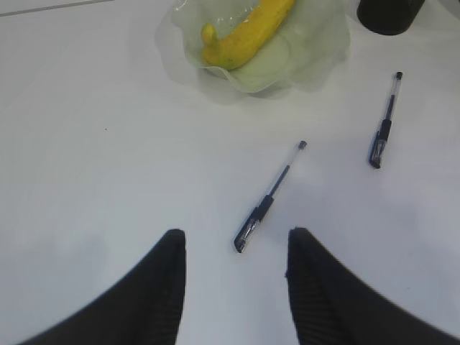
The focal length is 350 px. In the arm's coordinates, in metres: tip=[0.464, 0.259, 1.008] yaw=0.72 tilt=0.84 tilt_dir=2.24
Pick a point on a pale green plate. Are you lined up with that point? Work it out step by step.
Pale green plate: pixel (313, 34)
Spot straight below the gripper: (220, 310)
Offset right in the picture: about 0.118 m
Offset up in the picture: about 0.341 m
Picture right, in the arm's axes = (cos(yaw), sin(yaw)) = (cos(0.72), sin(0.72)) = (0.752, 0.659)
Picture up, in the arm's axes = (-sin(yaw), cos(yaw)) = (-0.659, 0.752)
Move = offset right * picture right + offset up * picture up = 0.118 * (0.752, 0.659) + 0.341 * (-0.659, 0.752) = (-0.136, 0.334) m
New position = tip + move = (0.464, 0.259) + (-0.136, 0.334) = (0.328, 0.593) m
Distance to move = sqrt((-0.136)^2 + 0.334^2) = 0.361 m
Lined up (within 0.02 m)? 0.361 >= 0.02, so no
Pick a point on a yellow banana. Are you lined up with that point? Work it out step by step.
Yellow banana: pixel (231, 52)
Spot straight below the gripper: (220, 310)
Offset right in the picture: about 0.006 m
Offset up in the picture: about 0.280 m
Picture right, in the arm's axes = (cos(yaw), sin(yaw)) = (cos(0.72), sin(0.72)) = (0.752, 0.659)
Picture up, in the arm's axes = (-sin(yaw), cos(yaw)) = (-0.659, 0.752)
Move = offset right * picture right + offset up * picture up = 0.006 * (0.752, 0.659) + 0.280 * (-0.659, 0.752) = (-0.180, 0.215) m
New position = tip + move = (0.464, 0.259) + (-0.180, 0.215) = (0.284, 0.474) m
Distance to move = sqrt((-0.180)^2 + 0.215^2) = 0.280 m
Lined up (within 0.02 m)? 0.280 >= 0.02, so no
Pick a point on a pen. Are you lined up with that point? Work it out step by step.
Pen: pixel (254, 219)
Spot straight below the gripper: (220, 310)
Offset right in the picture: about 0.034 m
Offset up in the picture: about 0.086 m
Picture right, in the arm's axes = (cos(yaw), sin(yaw)) = (cos(0.72), sin(0.72)) = (0.752, 0.659)
Picture up, in the arm's axes = (-sin(yaw), cos(yaw)) = (-0.659, 0.752)
Move = offset right * picture right + offset up * picture up = 0.034 * (0.752, 0.659) + 0.086 * (-0.659, 0.752) = (-0.031, 0.087) m
New position = tip + move = (0.464, 0.259) + (-0.031, 0.087) = (0.433, 0.346) m
Distance to move = sqrt((-0.031)^2 + 0.087^2) = 0.092 m
Lined up (within 0.02 m)? 0.092 >= 0.02, so no
